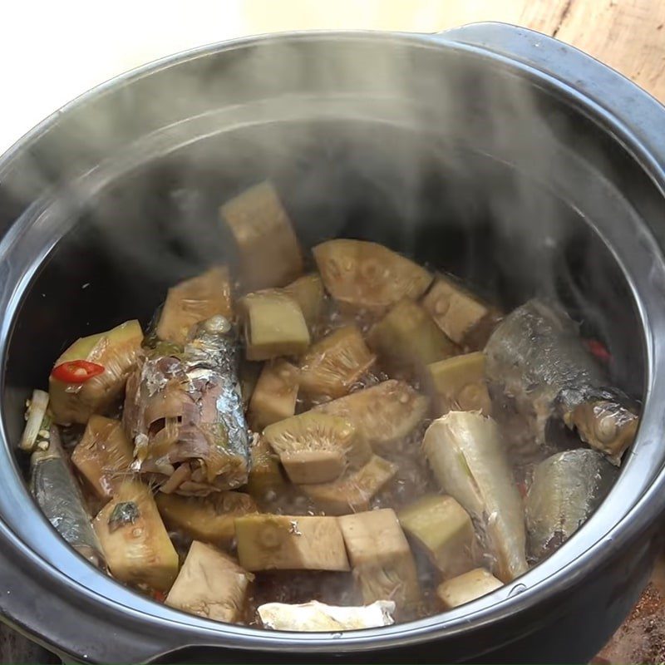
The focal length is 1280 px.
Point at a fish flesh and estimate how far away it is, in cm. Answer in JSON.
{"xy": [189, 413], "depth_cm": 41.5}
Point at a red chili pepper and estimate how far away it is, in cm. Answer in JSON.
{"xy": [76, 371], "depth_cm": 44.4}
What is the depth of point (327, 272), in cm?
48.4
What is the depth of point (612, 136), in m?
0.41
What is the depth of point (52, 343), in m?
0.44
